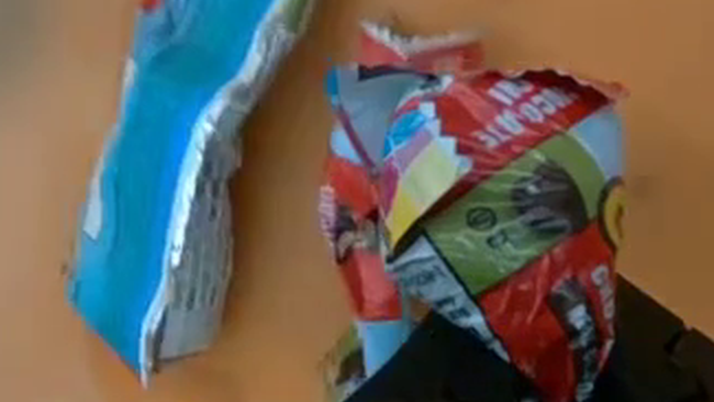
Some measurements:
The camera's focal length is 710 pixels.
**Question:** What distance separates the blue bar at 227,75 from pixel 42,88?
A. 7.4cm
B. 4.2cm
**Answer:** A.

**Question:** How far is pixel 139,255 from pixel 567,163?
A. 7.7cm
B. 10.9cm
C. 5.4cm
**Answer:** B.

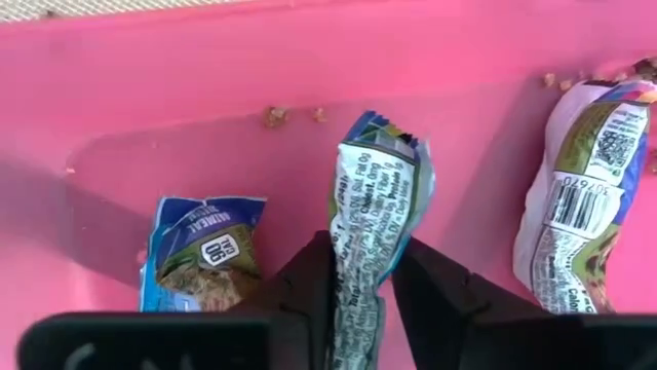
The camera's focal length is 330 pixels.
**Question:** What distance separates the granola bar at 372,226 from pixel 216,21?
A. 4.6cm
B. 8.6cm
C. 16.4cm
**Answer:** B.

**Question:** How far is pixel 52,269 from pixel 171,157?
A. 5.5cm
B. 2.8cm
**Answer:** A.

